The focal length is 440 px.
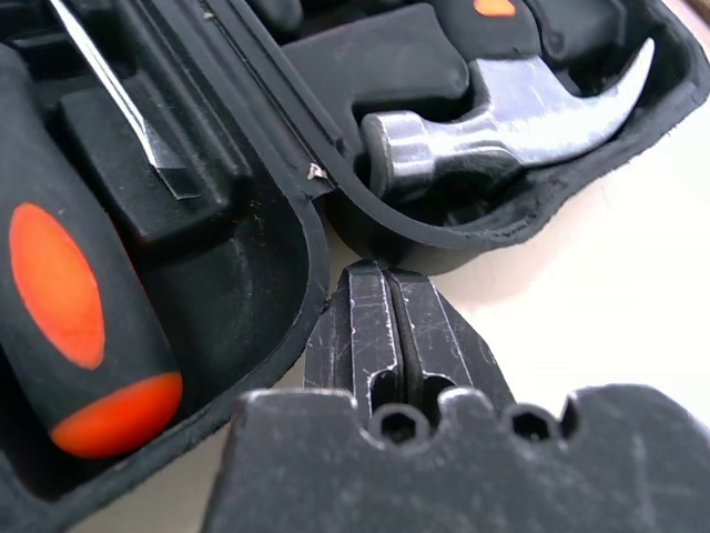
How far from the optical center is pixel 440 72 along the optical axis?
0.370 feet

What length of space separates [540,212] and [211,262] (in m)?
0.079

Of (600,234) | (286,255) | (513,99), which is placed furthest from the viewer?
(600,234)

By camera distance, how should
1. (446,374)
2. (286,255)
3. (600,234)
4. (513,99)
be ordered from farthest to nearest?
(600,234), (513,99), (286,255), (446,374)

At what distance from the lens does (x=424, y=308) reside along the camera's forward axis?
7.5 cm

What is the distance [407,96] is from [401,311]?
0.060 m

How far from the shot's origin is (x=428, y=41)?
0.118 m

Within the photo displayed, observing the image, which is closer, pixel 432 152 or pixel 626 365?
pixel 432 152

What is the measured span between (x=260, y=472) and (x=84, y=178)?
74mm

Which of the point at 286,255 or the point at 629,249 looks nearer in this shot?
the point at 286,255

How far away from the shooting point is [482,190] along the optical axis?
110 millimetres

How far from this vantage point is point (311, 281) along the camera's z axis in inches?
3.31

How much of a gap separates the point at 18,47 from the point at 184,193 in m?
0.058

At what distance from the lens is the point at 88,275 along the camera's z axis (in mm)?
81

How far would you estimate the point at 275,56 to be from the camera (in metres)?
0.102

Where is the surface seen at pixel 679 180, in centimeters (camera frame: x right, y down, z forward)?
(12.8, -3.2, 16.8)

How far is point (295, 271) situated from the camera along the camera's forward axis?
89mm

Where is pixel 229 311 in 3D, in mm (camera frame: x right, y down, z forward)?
(-28, 11, 99)

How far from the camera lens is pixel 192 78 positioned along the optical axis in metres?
0.101

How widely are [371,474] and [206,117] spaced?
0.283 feet

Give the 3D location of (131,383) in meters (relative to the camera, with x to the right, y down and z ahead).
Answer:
(-0.039, 0.022, 0.077)

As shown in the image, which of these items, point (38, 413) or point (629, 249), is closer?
point (38, 413)

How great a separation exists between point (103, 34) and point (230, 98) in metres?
0.037
